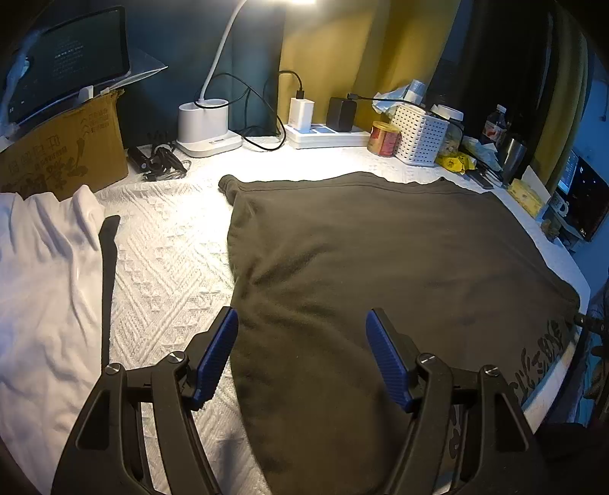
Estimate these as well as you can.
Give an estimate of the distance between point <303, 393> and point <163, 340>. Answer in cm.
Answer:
Approximately 10.1 centimetres.
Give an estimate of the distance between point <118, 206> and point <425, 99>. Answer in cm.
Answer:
Approximately 59.2 centimetres.
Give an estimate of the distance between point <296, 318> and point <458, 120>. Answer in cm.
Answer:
Approximately 52.7 centimetres.
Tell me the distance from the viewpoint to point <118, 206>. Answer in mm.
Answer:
Approximately 209 millimetres.
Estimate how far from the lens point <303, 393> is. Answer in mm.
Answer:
Approximately 124 millimetres.
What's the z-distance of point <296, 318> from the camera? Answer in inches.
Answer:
Approximately 6.2 inches.
